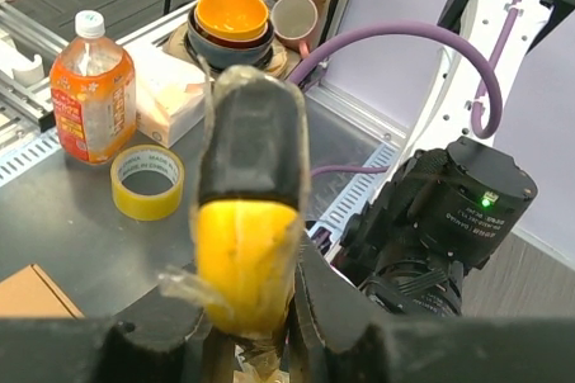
How much is the width of the orange bottle? [metres] Just the number.
Answer: 0.10
Tell which is farther away: the orange bottle or the tape roll.
Answer: tape roll
